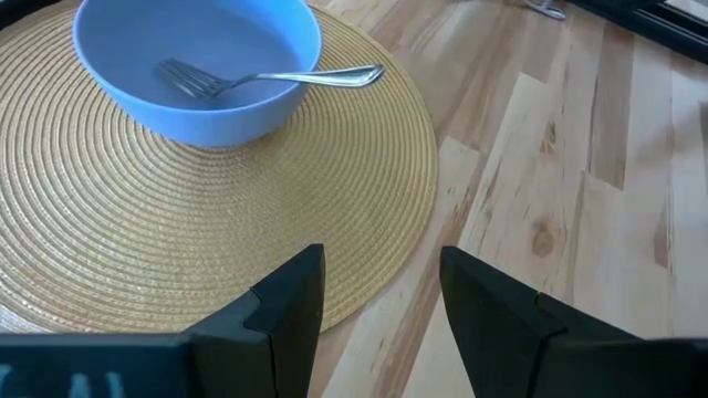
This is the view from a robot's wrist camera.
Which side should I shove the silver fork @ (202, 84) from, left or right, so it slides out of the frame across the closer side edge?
Right.
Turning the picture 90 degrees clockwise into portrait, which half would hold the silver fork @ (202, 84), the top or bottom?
Top.
